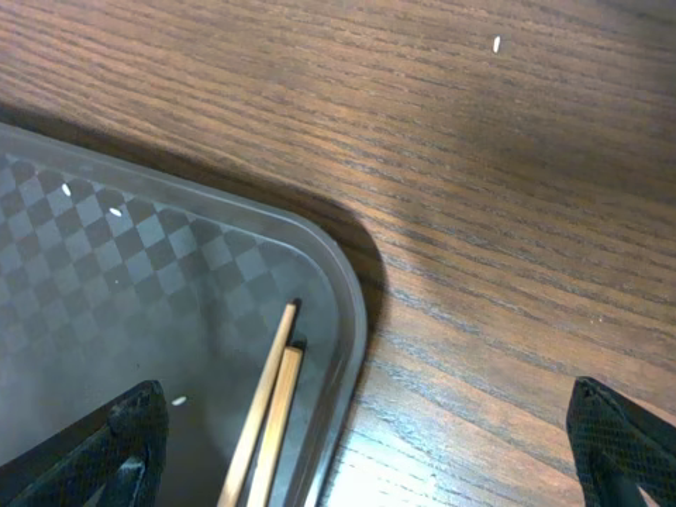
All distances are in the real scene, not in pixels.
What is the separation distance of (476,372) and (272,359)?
3.41 inches

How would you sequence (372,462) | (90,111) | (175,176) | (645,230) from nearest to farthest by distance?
(645,230), (372,462), (175,176), (90,111)

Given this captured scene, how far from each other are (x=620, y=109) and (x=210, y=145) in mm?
180

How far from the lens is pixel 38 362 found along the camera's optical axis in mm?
231

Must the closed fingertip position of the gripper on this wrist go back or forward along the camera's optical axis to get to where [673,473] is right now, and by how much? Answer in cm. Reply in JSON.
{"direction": "back", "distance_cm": 3.5}

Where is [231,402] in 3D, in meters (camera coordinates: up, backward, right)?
(-0.066, -0.206, -0.046)

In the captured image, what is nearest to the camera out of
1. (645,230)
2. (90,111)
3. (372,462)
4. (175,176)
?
(645,230)

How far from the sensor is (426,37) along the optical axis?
19.8cm

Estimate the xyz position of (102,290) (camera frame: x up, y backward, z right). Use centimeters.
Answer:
(-1.8, -22.5, -11.1)

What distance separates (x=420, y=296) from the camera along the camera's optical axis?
19.1cm

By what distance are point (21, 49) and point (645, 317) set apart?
32.4 cm

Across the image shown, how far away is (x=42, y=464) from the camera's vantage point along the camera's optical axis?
0.064 m

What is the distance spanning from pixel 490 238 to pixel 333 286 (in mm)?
69

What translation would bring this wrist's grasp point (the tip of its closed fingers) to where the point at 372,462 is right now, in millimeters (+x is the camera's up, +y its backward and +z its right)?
(-54, -97, 8)

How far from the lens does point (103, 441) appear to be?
0.236 ft

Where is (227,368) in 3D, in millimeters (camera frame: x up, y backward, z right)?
(-51, -207, -49)

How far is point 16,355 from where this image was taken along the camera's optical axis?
235 mm

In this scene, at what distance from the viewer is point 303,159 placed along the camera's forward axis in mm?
208

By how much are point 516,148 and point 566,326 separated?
0.076m

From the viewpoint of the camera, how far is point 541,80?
18.5 centimetres

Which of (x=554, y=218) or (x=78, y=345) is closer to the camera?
(x=554, y=218)

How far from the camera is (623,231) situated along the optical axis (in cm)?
17.4

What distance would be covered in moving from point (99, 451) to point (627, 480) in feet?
0.261

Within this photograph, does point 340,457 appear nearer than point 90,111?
Yes

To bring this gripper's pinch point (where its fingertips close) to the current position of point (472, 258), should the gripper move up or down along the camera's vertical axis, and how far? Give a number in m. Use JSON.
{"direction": "up", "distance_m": 0.032}

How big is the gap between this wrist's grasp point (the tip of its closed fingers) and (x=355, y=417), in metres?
0.106

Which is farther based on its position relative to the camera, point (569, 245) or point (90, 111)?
point (90, 111)
